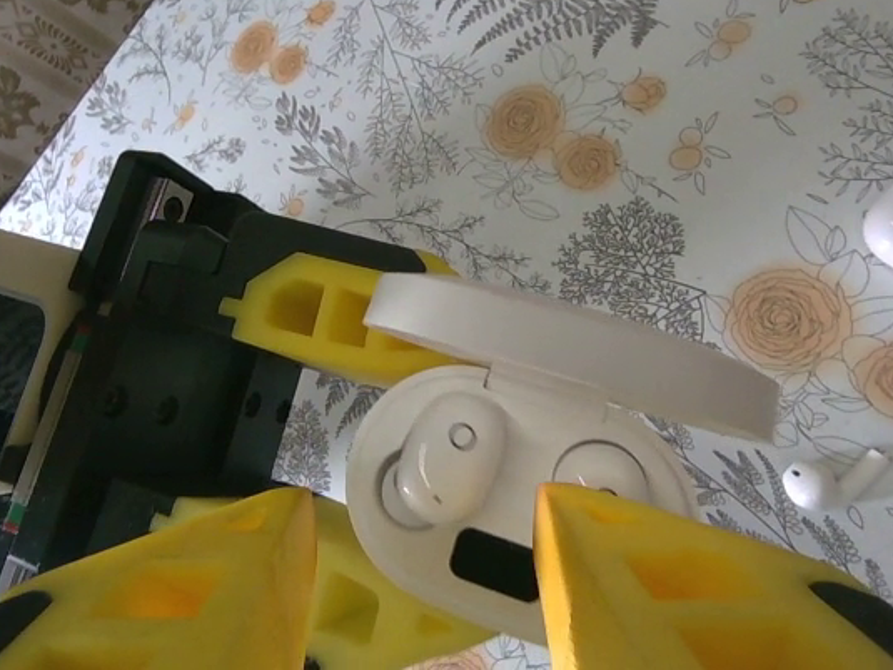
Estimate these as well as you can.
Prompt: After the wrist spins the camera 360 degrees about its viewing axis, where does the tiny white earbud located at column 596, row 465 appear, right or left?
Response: right

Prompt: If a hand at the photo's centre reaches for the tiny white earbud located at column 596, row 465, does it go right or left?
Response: right

